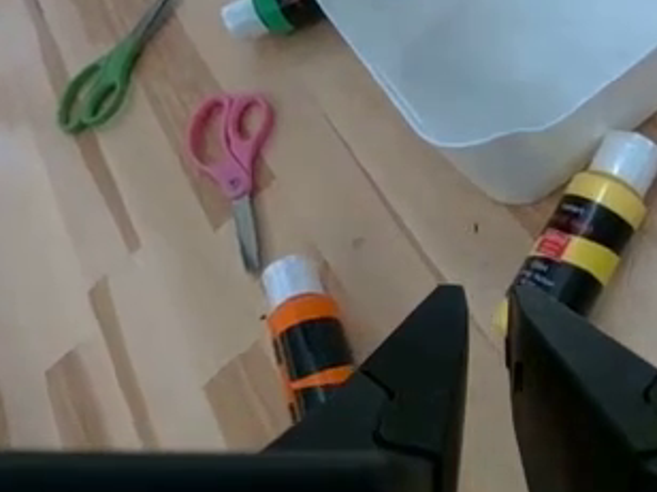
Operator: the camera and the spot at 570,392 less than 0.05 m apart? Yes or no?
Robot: No.
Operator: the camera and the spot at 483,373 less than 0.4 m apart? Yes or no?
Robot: Yes.
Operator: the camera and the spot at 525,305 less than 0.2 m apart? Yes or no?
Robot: Yes.
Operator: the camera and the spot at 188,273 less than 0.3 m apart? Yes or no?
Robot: No.
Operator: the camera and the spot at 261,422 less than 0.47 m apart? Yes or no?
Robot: Yes.
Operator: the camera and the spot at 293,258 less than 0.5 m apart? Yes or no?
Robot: Yes.
